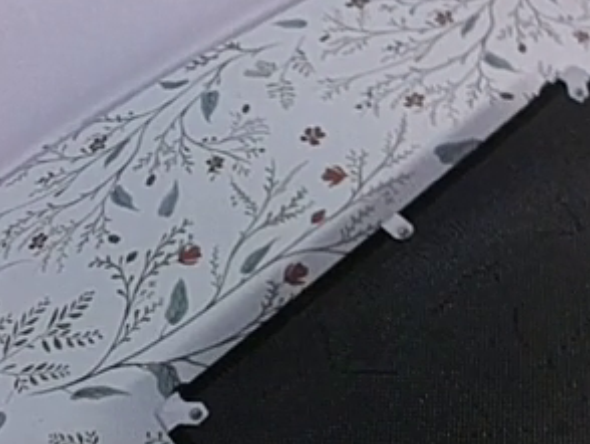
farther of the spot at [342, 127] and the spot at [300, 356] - the spot at [342, 127]
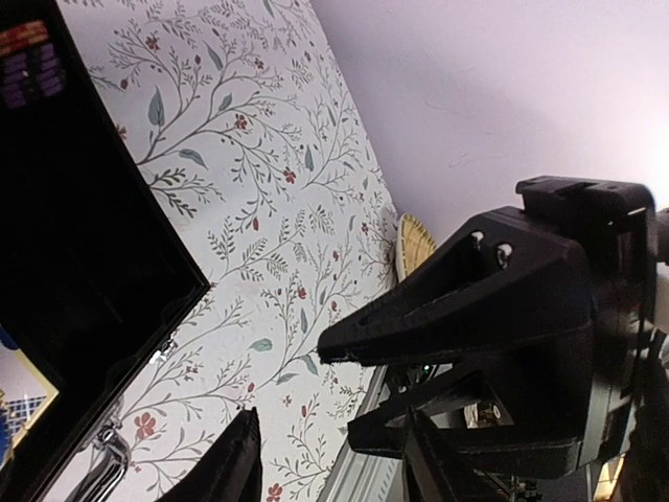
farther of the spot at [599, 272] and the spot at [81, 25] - the spot at [81, 25]
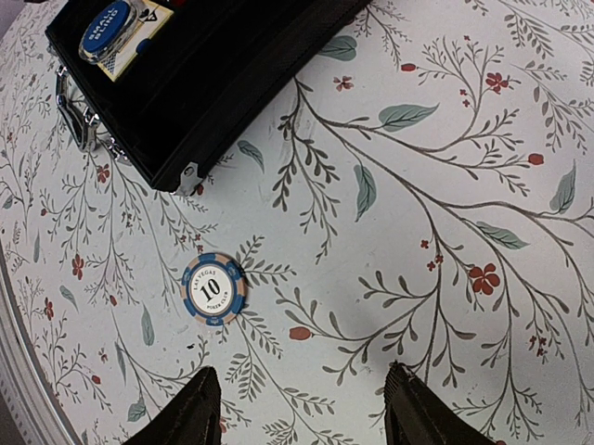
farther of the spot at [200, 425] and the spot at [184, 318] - the spot at [184, 318]
